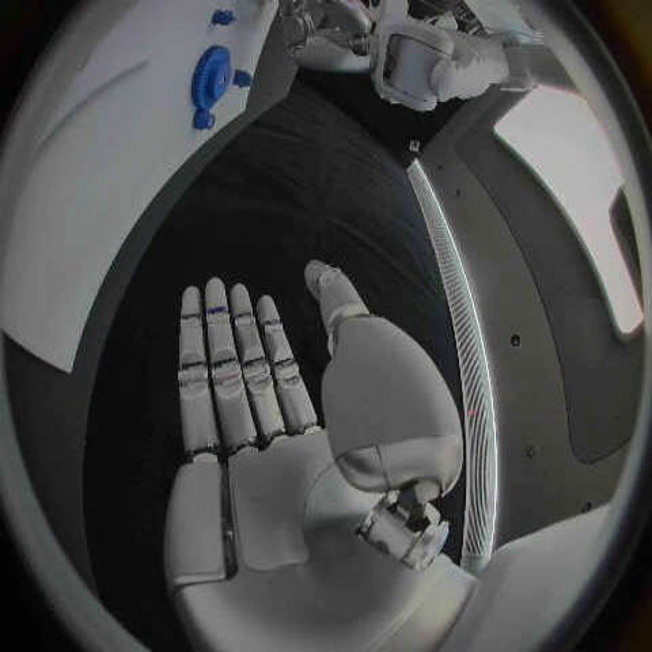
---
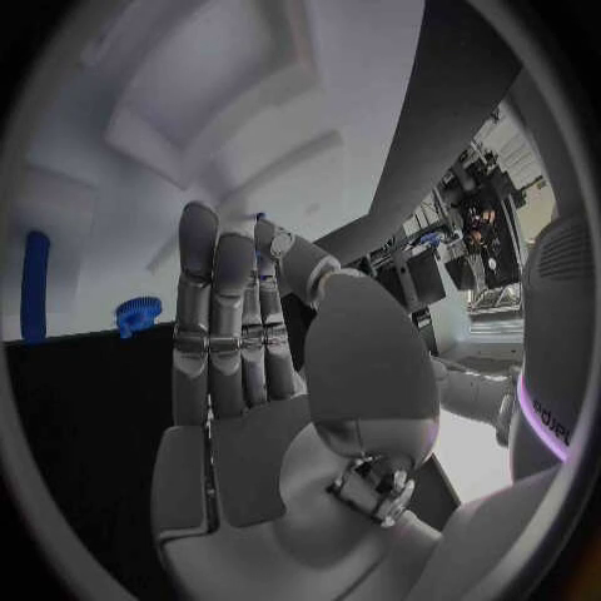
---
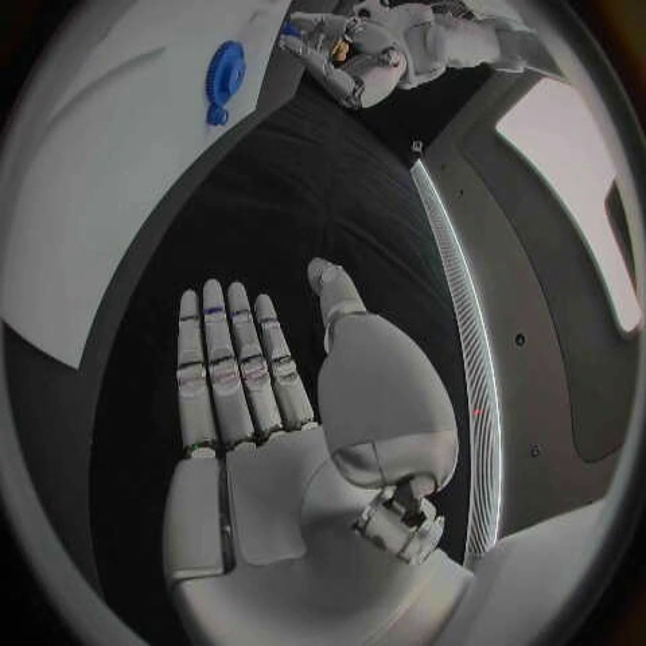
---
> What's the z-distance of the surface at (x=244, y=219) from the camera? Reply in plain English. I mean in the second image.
It's roughly 131 millimetres from the lens.
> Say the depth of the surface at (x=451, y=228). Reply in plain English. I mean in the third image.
About 1821 millimetres.
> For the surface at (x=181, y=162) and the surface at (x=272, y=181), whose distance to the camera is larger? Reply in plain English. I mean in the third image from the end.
The surface at (x=272, y=181) sits farther back.
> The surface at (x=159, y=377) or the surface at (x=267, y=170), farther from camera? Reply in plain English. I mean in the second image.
I think the surface at (x=159, y=377).
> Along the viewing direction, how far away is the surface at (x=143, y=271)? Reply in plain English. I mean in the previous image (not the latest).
About 112 millimetres from the camera.
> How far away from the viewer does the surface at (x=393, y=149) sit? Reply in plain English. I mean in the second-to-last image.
Its depth is about 126 millimetres.
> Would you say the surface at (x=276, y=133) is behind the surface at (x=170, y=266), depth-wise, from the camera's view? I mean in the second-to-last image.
No
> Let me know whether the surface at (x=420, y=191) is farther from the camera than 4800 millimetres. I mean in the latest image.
No
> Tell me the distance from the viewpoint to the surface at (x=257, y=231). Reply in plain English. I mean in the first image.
Depth: 750 millimetres.
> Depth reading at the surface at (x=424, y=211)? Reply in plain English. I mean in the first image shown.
The camera is 2002 millimetres from the surface at (x=424, y=211).
